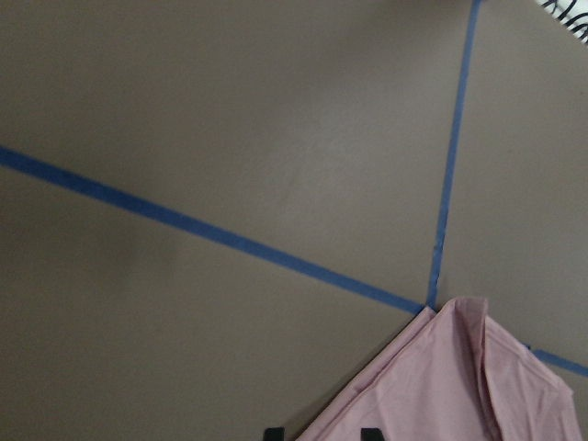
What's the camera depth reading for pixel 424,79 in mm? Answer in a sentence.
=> Its depth is about 384 mm.
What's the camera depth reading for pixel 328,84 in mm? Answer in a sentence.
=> Its depth is about 334 mm.
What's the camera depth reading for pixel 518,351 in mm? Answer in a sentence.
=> Its depth is about 381 mm.
